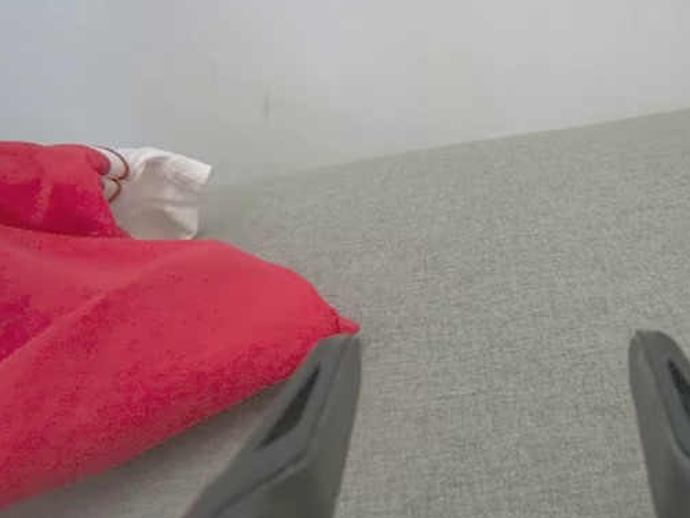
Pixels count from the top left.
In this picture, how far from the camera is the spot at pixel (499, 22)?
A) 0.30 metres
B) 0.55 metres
B
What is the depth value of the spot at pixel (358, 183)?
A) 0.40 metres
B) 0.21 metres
A
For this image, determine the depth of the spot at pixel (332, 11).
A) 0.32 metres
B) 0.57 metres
B
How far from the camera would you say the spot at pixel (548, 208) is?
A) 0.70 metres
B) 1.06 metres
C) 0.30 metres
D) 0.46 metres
C
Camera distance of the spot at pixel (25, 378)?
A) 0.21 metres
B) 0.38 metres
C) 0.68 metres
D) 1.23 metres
A
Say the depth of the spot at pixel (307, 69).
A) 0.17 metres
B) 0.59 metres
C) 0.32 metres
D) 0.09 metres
B
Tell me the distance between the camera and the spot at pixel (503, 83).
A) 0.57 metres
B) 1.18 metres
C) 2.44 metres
A
